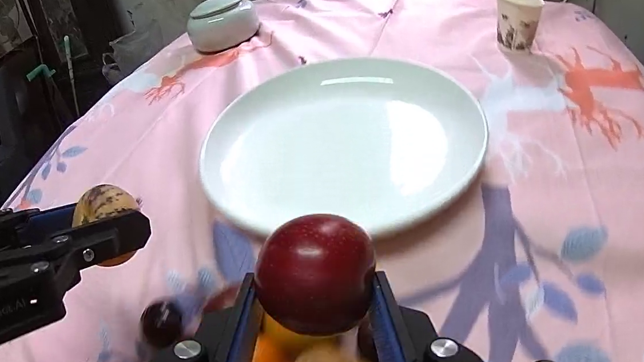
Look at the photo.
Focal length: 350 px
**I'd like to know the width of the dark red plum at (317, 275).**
0.039 m

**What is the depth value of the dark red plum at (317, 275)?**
0.107 m

